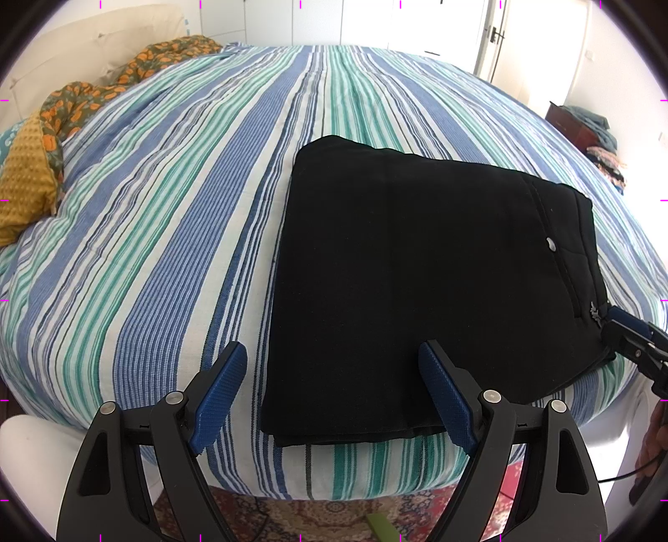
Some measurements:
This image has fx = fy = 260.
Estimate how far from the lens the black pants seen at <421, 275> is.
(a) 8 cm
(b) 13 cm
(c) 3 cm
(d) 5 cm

(b) 13 cm

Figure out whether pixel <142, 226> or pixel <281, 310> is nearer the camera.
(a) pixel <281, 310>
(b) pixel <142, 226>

(a) pixel <281, 310>

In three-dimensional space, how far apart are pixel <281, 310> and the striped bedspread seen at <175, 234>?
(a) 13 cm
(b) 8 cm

(a) 13 cm

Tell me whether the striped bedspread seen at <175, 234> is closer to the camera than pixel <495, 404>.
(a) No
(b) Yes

(a) No

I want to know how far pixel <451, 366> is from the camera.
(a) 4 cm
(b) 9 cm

(b) 9 cm

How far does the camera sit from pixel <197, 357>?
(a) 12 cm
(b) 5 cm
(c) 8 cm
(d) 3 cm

(a) 12 cm

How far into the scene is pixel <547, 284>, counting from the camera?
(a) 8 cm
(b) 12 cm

(b) 12 cm

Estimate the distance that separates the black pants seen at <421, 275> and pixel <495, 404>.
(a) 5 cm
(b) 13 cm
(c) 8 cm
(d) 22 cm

(c) 8 cm

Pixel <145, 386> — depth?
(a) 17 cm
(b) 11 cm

(b) 11 cm

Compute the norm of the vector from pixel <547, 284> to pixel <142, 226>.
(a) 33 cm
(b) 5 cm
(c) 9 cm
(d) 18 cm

(a) 33 cm

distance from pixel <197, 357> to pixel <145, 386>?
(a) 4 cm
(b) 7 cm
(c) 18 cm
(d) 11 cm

(a) 4 cm

